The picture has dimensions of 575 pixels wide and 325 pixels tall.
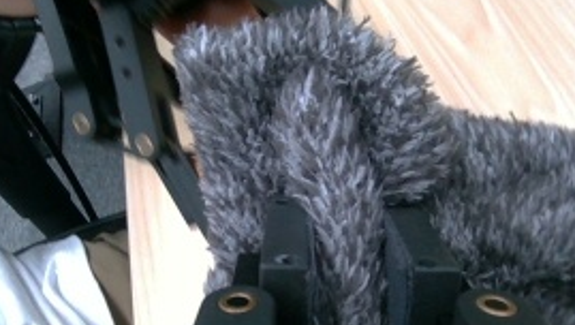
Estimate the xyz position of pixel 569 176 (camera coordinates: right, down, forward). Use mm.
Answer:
(57, 3, 93)

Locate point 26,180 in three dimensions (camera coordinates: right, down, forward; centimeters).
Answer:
(-27.0, 1.9, 48.2)

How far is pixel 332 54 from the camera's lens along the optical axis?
9.1 cm

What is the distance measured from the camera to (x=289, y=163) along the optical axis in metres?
0.091

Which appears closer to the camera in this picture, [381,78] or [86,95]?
[381,78]

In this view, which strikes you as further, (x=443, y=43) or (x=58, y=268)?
(x=58, y=268)

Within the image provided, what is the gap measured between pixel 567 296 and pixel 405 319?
0.043m

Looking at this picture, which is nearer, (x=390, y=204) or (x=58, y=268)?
(x=390, y=204)

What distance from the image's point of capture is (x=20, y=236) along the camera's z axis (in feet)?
3.856

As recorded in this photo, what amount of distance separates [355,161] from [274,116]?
19 mm

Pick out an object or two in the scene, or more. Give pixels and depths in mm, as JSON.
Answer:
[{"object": "grey fleece cover", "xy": [353, 249], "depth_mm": 84}]

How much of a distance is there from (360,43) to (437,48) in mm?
232

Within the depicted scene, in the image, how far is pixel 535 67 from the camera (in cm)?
27.6

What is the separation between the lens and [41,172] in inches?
19.01

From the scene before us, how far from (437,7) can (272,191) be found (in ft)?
0.896

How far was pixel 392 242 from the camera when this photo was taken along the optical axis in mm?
83

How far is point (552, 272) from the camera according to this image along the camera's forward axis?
91 millimetres

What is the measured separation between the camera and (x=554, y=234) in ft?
0.297
